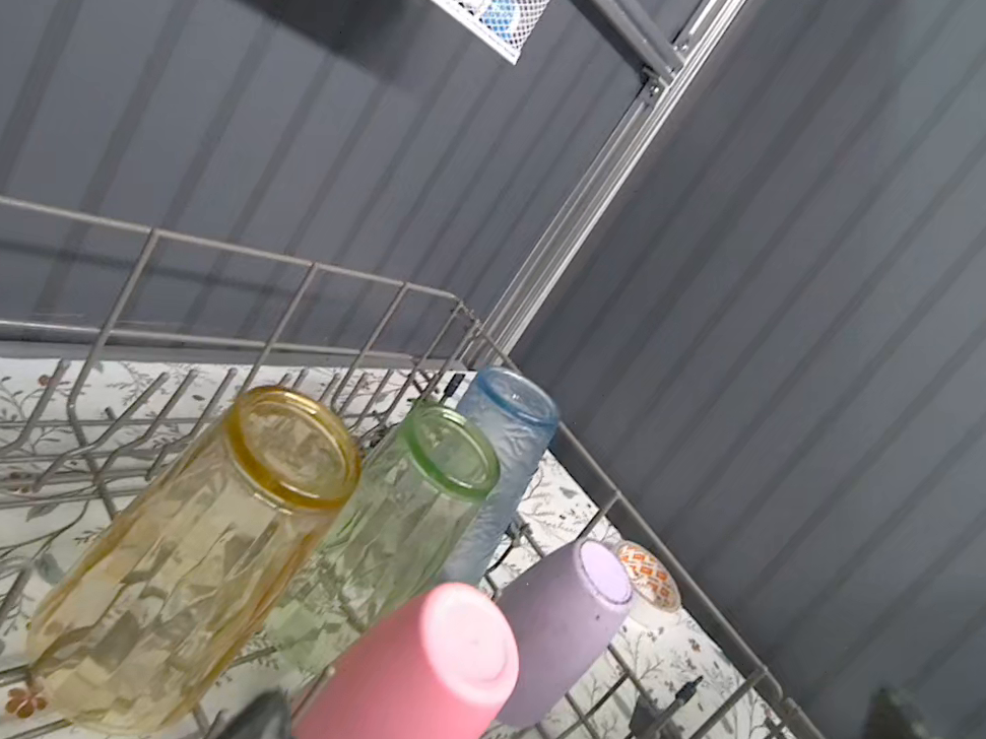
In a mirrored, selfie-style preview of this shot, which way from the pink tumbler at (416, 690) is the lilac tumbler at (566, 606): left or right?
Left.
With left and right reversed by mistake, which of the lilac tumbler at (566, 606) or the pink tumbler at (416, 690) would be picked as 'the one on the right'?
The pink tumbler.
